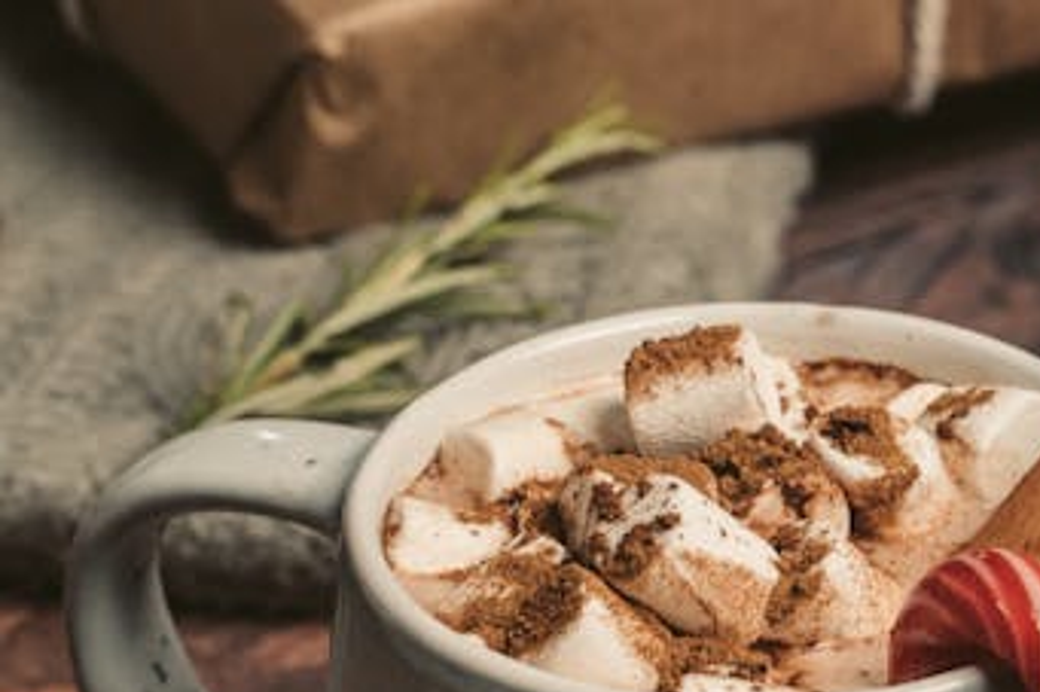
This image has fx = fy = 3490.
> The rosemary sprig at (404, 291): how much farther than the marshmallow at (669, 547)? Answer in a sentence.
It's 17.7 cm deeper.
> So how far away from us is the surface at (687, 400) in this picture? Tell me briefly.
Approximately 35.4 cm.
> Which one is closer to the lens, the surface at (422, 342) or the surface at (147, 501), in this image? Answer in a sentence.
The surface at (147, 501) is nearer.
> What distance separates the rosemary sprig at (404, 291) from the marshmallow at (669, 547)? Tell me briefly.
Looks like 18.6 cm.
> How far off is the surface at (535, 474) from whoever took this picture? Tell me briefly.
35.6 cm from the camera.
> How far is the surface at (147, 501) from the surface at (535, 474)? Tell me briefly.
~3.9 cm
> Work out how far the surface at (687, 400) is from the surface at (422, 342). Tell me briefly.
Around 16.8 cm, point to point.
